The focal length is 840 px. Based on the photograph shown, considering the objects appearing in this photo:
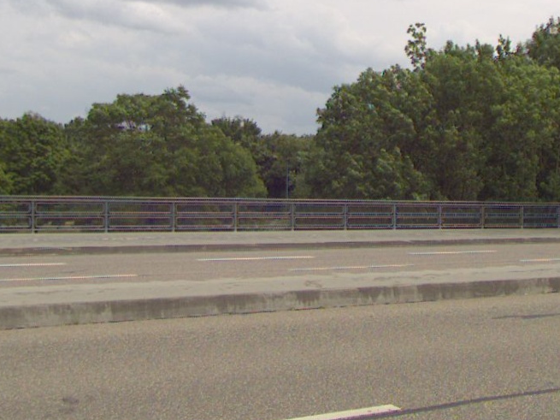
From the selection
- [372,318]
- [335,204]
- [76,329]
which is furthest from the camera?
[335,204]

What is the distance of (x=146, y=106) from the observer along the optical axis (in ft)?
245

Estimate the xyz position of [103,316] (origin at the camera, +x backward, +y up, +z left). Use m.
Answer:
(-8.20, -0.99, 1.73)

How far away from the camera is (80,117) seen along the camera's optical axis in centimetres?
7257

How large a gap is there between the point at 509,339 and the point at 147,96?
215 feet

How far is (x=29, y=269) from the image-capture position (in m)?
14.0

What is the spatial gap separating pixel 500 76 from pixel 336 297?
28277 millimetres

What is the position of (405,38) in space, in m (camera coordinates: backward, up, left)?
(-59.09, 11.65, -8.81)

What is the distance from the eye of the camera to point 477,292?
35.6 ft

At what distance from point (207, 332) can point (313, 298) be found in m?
2.03

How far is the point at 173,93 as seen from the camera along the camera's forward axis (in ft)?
234

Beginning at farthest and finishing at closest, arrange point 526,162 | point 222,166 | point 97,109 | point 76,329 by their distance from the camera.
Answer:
1. point 222,166
2. point 97,109
3. point 526,162
4. point 76,329

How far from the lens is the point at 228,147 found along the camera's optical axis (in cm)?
7017

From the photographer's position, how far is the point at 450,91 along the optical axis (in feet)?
127

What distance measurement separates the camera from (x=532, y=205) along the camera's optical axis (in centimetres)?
3751

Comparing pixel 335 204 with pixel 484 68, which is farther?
pixel 484 68

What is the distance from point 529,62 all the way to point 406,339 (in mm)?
31803

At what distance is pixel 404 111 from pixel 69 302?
26869mm

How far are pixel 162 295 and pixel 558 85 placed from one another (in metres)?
32.5

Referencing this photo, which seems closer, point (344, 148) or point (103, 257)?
point (103, 257)

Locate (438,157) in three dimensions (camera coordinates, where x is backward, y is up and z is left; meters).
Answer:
(-40.67, 2.43, -7.58)

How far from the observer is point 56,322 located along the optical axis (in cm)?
801

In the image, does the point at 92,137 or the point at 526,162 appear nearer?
the point at 526,162
